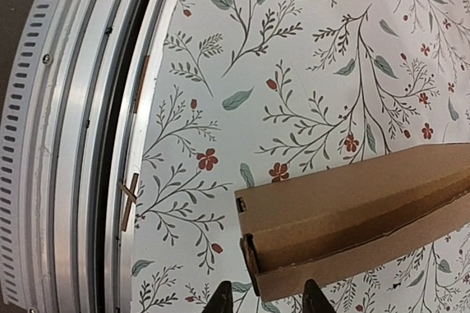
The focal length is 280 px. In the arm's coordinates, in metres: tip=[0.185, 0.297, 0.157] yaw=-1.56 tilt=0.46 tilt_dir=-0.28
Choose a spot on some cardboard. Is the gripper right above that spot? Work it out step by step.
Cardboard: pixel (327, 227)
Going straight down, the gripper lands at: (258, 262)
Offset right in the image ≈ 0.034 m
Offset up in the image ≈ 0.014 m
Image right, in the arm's axes = (cos(yaw), sin(yaw)) = (cos(-1.56), sin(-1.56)) = (0.011, -1.000)
Image up, in the arm's axes = (-sin(yaw), cos(yaw)) = (1.000, 0.011)
Move = offset right * image right + offset up * image up = 0.034 * (0.011, -1.000) + 0.014 * (1.000, 0.011) = (0.014, -0.034) m
Target = tip + move = (0.185, 0.297) + (0.014, -0.034) = (0.199, 0.263) m
Distance to move = sqrt(0.014^2 + (-0.034)^2) = 0.037 m
Lined up (within 0.02 m)? 0.037 >= 0.02, so no
